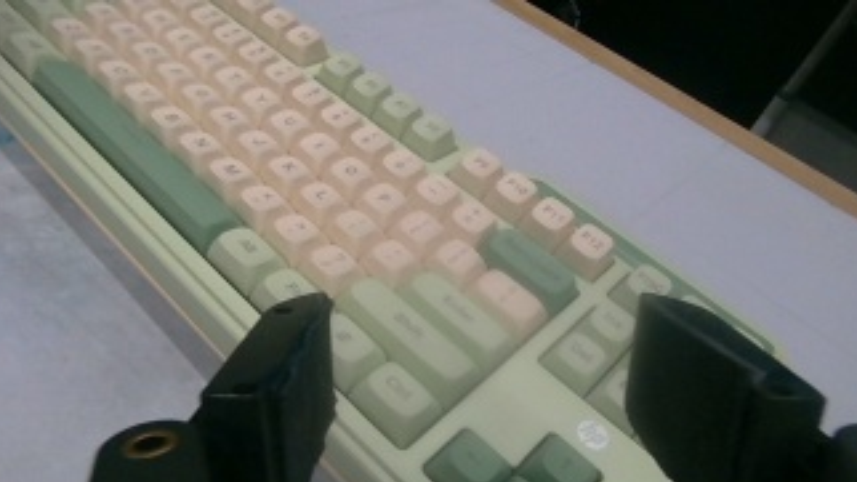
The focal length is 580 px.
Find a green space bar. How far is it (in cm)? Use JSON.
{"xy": [187, 203], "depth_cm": 19.6}
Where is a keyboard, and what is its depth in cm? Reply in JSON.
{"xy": [278, 182], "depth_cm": 21.5}
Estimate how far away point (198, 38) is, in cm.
26.2
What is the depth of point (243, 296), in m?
0.19
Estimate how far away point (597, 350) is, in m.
0.19
